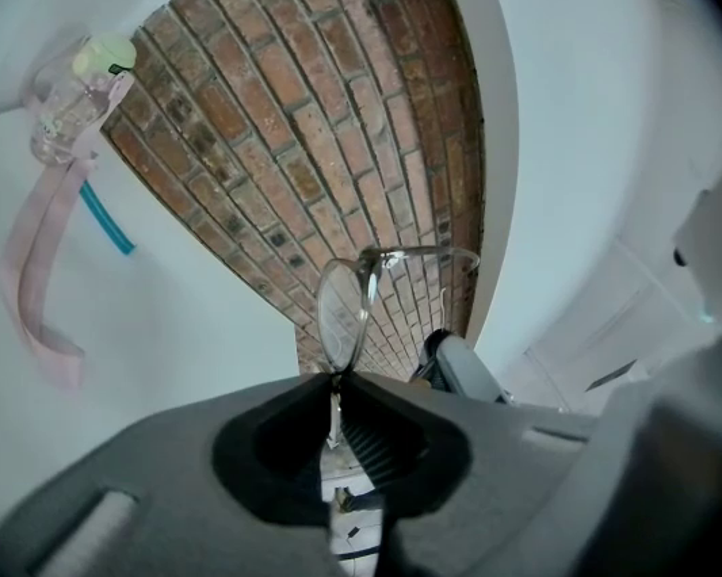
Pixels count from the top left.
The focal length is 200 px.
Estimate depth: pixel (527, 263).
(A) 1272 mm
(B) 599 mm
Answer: B
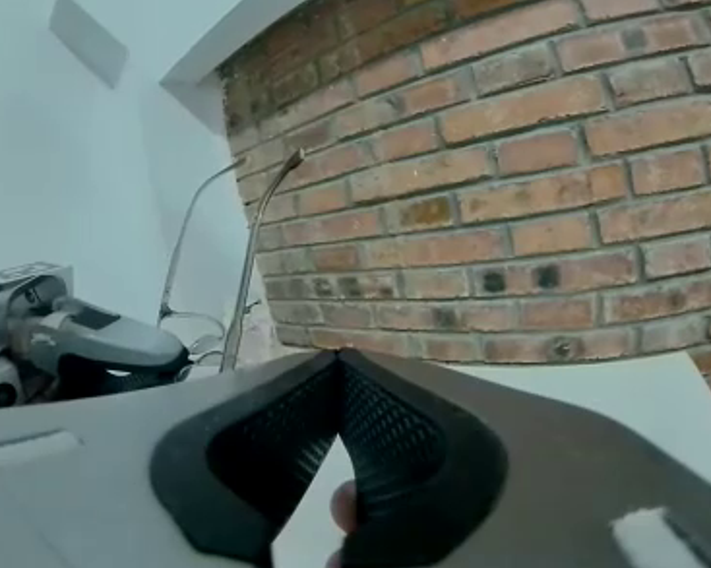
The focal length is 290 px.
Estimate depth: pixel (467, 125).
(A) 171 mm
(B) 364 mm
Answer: B
